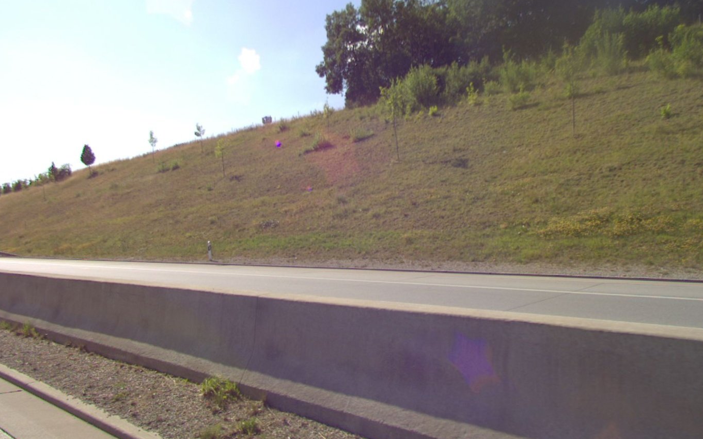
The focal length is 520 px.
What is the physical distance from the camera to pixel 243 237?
31354 mm

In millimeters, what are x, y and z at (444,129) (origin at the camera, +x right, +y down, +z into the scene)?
(6925, -6471, 38788)

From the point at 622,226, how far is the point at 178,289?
47.6 feet

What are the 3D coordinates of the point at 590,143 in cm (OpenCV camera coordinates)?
(1181, -364, 2594)

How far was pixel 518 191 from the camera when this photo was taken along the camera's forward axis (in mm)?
23593

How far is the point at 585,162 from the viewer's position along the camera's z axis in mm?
24060

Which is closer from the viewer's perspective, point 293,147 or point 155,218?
point 155,218

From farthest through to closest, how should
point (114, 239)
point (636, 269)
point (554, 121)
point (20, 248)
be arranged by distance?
point (20, 248)
point (114, 239)
point (554, 121)
point (636, 269)

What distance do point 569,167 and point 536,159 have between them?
235 cm

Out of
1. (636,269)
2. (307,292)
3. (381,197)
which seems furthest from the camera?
(381,197)

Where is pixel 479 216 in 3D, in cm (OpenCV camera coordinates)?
(550, -11, 2243)

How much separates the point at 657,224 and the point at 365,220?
1348 cm

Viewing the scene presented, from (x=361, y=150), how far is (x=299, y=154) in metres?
8.61

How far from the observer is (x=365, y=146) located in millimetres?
42165

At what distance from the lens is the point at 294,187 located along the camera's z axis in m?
37.8

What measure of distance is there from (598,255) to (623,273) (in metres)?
2.13

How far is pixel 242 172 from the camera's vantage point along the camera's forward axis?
166 ft

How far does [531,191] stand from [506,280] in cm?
954

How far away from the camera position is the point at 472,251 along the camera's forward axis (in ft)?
65.0

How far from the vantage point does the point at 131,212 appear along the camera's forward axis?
51044 mm

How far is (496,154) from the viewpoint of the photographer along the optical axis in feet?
96.4

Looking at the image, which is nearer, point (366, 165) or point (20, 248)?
point (366, 165)

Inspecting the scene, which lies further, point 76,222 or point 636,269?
point 76,222
